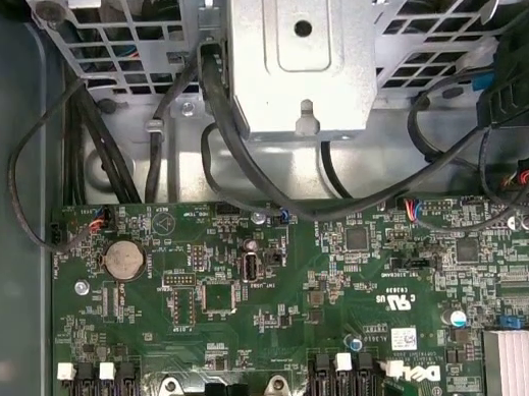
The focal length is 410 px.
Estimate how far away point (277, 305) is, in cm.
21.2
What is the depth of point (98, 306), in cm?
21.4
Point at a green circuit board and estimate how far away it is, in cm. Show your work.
Pixel: (203, 293)
Edge pixels: (53, 342), (481, 342)
Span in the image = 481 − 53 = 428 px
Real span ≈ 22.4 cm
Depth = focal length × real span / span in the image = 410 × 22.4 / 428 = 21.5 cm
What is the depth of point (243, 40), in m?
0.137
